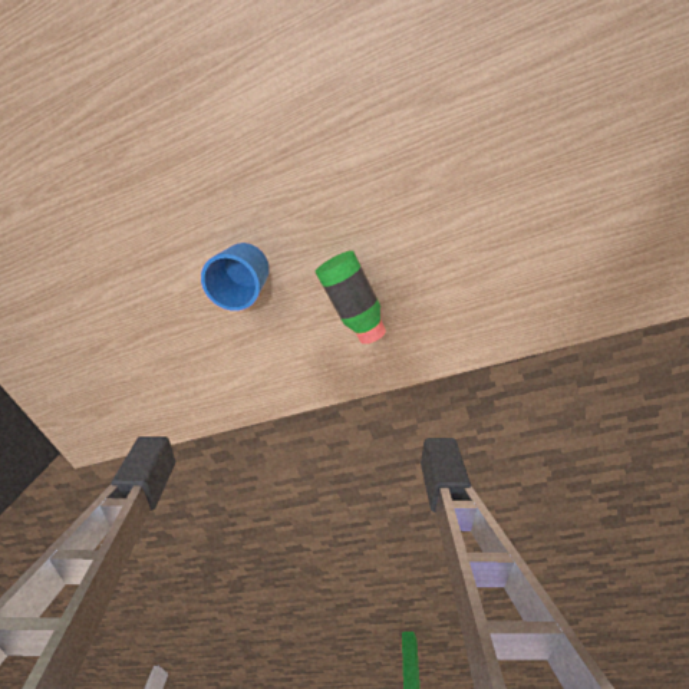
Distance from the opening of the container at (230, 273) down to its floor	4.9 centimetres
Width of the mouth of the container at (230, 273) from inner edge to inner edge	5.0 centimetres
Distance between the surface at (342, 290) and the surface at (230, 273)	13.0 centimetres
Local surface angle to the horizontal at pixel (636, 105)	0 deg
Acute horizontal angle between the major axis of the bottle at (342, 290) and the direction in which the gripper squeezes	62 deg
